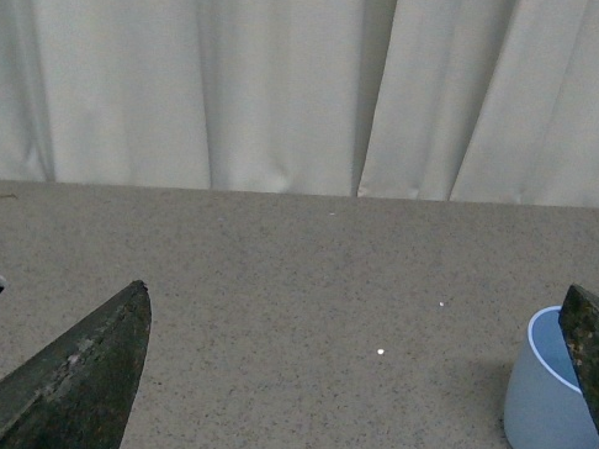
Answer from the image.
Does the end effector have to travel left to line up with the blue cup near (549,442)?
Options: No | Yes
No
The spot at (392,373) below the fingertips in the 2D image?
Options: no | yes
yes
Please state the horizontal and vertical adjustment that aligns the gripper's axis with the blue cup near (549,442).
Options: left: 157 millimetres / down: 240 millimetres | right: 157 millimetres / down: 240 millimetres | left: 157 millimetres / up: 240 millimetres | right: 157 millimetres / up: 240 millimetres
right: 157 millimetres / down: 240 millimetres
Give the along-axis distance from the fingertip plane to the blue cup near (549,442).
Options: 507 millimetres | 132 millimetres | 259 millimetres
132 millimetres
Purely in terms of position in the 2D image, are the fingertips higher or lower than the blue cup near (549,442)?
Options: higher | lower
higher
